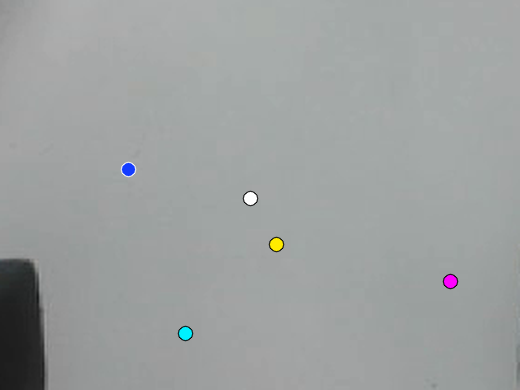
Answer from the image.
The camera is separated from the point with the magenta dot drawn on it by forty centimetres.
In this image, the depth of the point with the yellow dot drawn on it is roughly forty-one centimetres.
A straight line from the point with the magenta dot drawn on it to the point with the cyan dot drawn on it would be eleven centimetres long.
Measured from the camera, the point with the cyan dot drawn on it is thirty-nine centimetres away.
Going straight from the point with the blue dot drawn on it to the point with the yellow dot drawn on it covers eight centimetres.
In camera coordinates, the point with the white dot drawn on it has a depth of forty-two centimetres.
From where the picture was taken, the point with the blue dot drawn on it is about forty-three centimetres away.
